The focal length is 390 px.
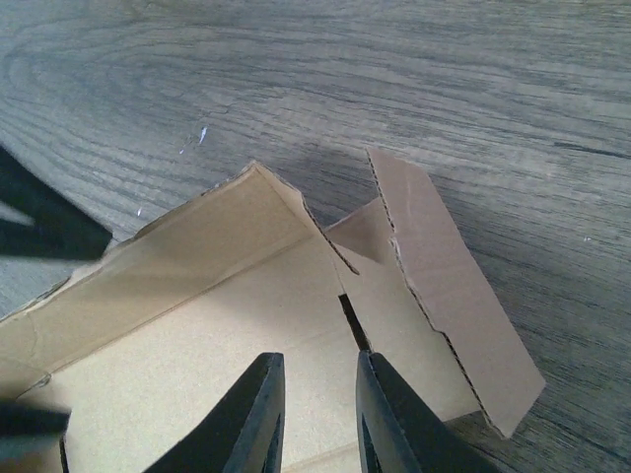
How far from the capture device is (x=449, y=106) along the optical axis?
181 millimetres

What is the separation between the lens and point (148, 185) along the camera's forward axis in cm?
24.6

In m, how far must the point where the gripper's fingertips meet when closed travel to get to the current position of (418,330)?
0.074

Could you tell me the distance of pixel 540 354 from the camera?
0.139 meters

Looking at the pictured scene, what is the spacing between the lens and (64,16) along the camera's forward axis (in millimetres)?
355

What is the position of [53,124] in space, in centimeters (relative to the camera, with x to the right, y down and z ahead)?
(-21.2, -9.1, 31.1)

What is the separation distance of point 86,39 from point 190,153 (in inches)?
7.46

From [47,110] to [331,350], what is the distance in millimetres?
318

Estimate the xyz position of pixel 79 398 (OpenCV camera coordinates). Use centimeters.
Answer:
(-13.1, 9.0, 21.2)

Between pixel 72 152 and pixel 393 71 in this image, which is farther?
pixel 72 152

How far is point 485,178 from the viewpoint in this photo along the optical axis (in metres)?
0.165

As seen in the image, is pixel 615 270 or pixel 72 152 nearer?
pixel 615 270

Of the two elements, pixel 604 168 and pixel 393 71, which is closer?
pixel 604 168

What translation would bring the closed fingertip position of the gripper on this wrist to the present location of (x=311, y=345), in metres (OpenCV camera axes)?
(-0.003, 0.014, 0.077)

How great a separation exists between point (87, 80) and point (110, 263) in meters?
0.221

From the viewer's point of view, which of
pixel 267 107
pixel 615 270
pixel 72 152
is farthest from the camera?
pixel 72 152

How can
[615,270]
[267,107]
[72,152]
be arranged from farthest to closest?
[72,152] > [267,107] > [615,270]

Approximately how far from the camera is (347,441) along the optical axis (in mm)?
157

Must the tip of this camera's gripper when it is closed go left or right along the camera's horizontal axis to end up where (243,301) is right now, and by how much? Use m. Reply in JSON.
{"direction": "left", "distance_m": 0.037}

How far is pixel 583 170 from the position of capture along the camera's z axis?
151 millimetres

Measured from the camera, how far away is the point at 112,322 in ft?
0.657

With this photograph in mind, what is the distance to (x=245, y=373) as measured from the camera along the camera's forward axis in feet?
0.256

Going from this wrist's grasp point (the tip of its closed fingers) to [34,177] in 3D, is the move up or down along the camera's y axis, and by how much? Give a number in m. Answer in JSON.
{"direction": "up", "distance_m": 0.052}

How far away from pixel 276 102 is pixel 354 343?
0.142m

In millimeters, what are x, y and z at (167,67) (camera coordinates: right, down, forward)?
(-105, -121, 273)

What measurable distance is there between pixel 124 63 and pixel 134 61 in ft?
0.035

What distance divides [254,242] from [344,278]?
0.045 meters
